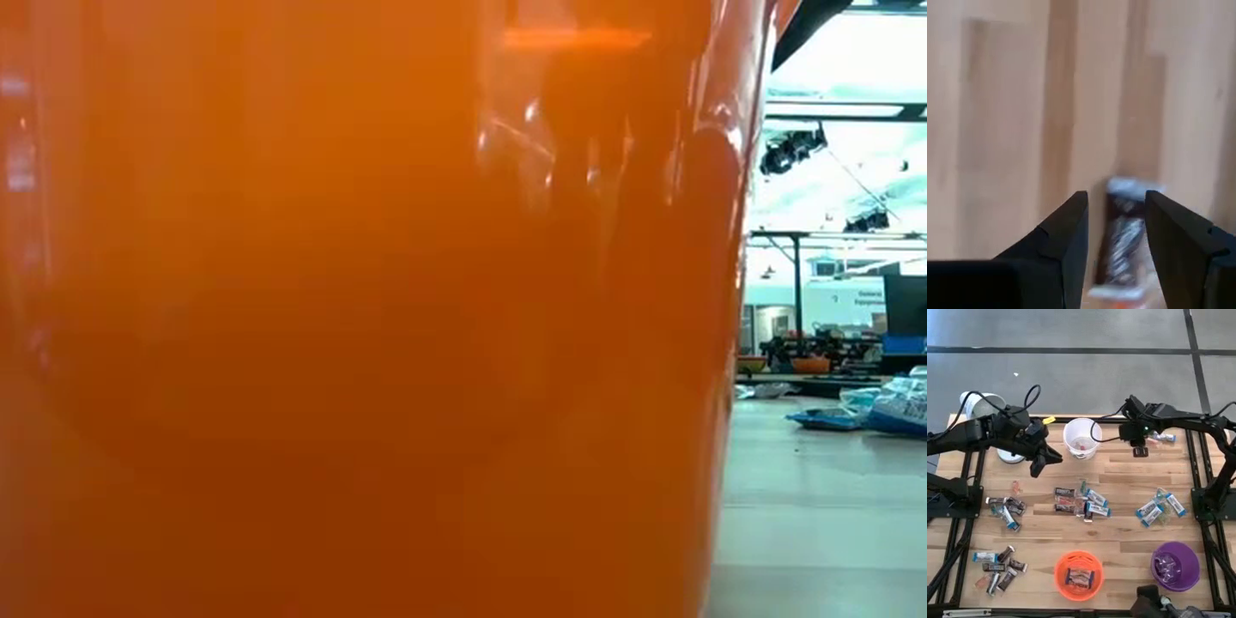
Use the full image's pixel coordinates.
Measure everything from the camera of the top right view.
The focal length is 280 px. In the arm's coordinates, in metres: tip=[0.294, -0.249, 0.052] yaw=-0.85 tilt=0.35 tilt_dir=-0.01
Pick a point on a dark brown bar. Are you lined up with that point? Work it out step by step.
Dark brown bar: pixel (1124, 245)
Going straight down, the gripper lands at: (1088, 176)
Error right in the image: about 0.020 m
Error up in the image: about -0.042 m
Image right, in the arm's axes = (cos(yaw), sin(yaw)) = (cos(-0.85), sin(-0.85)) = (0.660, -0.751)
Image up, in the arm's axes = (-sin(yaw), cos(yaw)) = (0.751, 0.660)
Move = error right * image right + error up * image up = 0.020 * (0.660, -0.751) + (-0.042) * (0.751, 0.660) = (-0.018, -0.043) m
Goal = tip + move = (0.294, -0.249) + (-0.018, -0.043) = (0.276, -0.292) m
Length of the move = sqrt((-0.018)^2 + (-0.043)^2) = 0.047 m
Lined up (within 0.02 m)? 0.047 >= 0.02, so no
